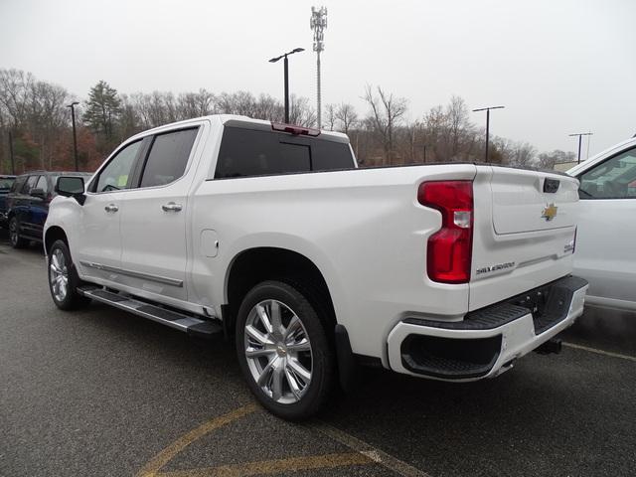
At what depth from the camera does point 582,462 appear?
7.75 feet

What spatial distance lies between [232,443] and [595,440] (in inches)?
82.5

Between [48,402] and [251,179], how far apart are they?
6.86 ft

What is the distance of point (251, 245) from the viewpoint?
2.79 m

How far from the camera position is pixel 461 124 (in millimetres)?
58406

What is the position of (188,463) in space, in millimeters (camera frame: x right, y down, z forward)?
(-694, 1204, 2387)

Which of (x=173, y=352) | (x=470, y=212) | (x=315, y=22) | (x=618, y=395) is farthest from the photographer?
(x=315, y=22)

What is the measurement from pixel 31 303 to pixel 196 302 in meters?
3.78

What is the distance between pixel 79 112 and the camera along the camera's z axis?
6812 centimetres

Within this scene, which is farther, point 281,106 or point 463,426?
point 281,106

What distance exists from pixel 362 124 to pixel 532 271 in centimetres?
5607

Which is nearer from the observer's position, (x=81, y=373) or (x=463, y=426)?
(x=463, y=426)

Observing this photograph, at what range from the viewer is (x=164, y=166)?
3816 millimetres

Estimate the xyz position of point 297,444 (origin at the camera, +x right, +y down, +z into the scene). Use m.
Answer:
(-0.12, 1.18, 2.55)

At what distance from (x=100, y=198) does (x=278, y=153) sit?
192 centimetres

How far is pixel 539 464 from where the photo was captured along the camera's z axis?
2344 millimetres

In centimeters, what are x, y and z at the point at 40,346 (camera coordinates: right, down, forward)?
(-262, 102, 421)

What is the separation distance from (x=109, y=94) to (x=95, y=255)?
75802 mm

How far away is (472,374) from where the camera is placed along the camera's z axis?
206 centimetres

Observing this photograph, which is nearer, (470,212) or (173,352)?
(470,212)

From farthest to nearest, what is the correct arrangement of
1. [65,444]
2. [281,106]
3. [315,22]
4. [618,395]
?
[281,106] > [315,22] > [618,395] > [65,444]

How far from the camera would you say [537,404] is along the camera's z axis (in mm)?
3010

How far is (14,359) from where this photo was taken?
389cm
